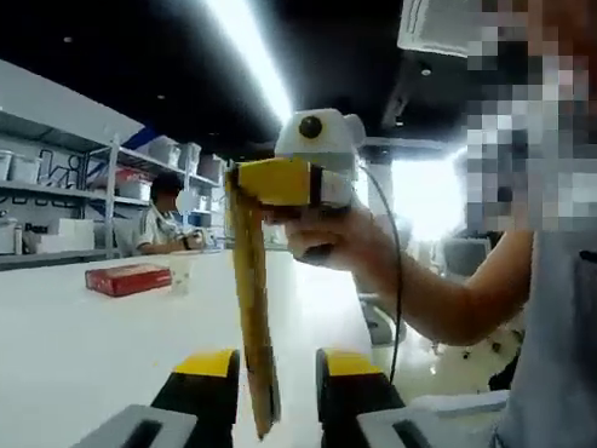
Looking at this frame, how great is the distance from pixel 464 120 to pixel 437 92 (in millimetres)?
976

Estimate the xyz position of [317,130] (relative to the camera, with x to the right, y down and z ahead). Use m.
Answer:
(0.019, -0.090, 0.234)

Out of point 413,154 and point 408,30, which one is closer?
point 408,30

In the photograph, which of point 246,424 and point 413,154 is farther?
point 413,154

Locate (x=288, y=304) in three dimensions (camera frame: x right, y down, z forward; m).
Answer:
(-0.021, 0.177, 0.545)

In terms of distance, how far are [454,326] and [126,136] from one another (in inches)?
160.85

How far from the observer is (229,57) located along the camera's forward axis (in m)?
2.342

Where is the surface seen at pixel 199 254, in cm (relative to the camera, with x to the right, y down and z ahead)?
(-61.8, 19.0, 150.8)

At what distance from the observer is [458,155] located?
407.7cm

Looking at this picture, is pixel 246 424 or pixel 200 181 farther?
pixel 200 181

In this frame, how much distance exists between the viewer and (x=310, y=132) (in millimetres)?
236

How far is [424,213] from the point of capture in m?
4.337

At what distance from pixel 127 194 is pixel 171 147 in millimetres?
984

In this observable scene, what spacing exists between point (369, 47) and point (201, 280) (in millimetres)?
2626

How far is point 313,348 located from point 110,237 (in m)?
2.613

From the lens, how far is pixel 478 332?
274 mm

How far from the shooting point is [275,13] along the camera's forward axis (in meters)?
1.709

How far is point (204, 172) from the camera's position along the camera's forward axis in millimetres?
4214

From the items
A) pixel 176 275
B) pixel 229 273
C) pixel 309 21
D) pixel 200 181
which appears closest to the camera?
pixel 176 275

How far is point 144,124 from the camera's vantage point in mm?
3396

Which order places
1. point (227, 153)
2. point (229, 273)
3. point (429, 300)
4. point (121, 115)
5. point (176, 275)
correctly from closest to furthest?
point (429, 300)
point (176, 275)
point (229, 273)
point (121, 115)
point (227, 153)

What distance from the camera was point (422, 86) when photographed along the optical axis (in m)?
2.609

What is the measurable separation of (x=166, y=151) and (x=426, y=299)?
3783mm
